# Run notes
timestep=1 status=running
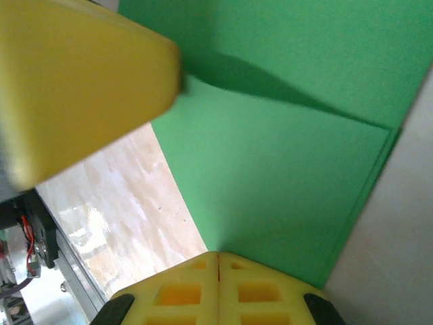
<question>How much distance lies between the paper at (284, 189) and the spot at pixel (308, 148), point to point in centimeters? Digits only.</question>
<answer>1.3</answer>
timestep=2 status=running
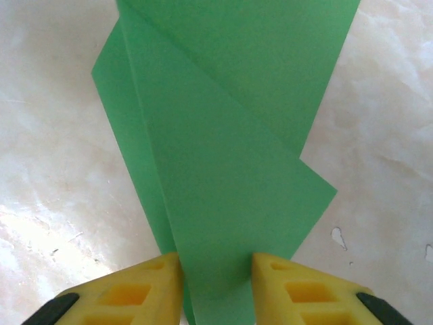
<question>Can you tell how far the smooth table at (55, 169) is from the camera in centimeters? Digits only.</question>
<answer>10.9</answer>
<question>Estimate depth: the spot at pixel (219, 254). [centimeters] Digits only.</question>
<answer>9.4</answer>
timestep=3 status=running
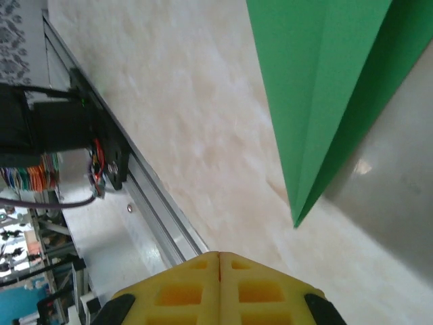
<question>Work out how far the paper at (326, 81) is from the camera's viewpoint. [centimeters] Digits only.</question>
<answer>9.0</answer>
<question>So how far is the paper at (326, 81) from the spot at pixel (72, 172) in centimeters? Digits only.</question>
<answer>59.3</answer>
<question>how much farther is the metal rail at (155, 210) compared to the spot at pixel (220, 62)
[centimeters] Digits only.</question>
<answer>11.4</answer>
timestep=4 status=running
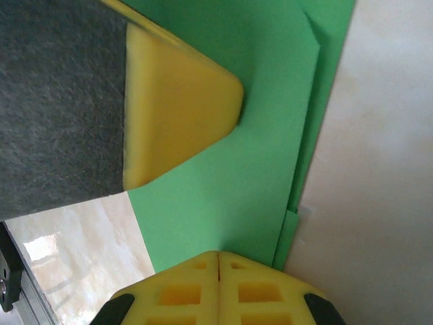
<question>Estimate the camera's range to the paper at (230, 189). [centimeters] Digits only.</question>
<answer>8.9</answer>
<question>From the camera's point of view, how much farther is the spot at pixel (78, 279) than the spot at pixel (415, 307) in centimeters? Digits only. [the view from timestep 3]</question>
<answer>59.6</answer>
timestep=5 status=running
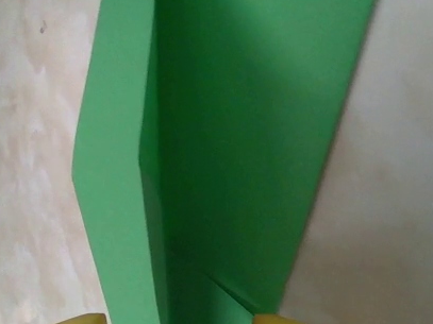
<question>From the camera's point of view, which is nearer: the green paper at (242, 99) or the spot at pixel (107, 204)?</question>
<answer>green paper at (242, 99)</answer>
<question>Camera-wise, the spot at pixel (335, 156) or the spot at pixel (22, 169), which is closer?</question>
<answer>spot at pixel (335, 156)</answer>
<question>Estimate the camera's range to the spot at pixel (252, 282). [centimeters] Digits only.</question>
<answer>11.0</answer>
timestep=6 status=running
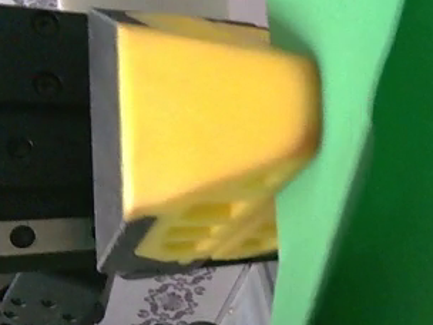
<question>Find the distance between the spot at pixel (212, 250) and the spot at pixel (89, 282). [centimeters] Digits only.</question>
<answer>13.8</answer>
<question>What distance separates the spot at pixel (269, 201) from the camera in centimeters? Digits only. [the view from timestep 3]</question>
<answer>13.9</answer>
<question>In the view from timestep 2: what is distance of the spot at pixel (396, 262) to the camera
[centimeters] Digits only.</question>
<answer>12.8</answer>
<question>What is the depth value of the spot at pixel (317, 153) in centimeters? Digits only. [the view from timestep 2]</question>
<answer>12.5</answer>
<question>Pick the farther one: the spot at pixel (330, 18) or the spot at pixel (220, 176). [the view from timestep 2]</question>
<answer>spot at pixel (330, 18)</answer>
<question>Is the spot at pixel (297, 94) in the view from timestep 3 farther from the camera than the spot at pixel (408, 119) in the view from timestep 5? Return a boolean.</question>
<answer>true</answer>
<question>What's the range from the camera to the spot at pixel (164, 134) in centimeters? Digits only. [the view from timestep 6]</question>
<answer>9.2</answer>
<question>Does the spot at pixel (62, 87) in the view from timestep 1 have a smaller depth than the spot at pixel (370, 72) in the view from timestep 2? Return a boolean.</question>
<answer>true</answer>
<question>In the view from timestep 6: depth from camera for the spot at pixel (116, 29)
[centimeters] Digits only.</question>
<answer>9.9</answer>
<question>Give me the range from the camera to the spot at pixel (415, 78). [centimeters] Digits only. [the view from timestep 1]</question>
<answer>4.5</answer>
